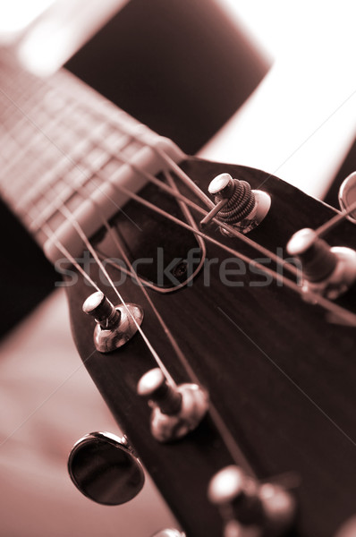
How far away does the metal tuning peg at 105,469 sit from the point where this was shot, in cm? No need to be exact.
19 cm.
What is the distance between the camera and the tuning machine post at 250,505, in cm? No need to be exact.
14 cm.
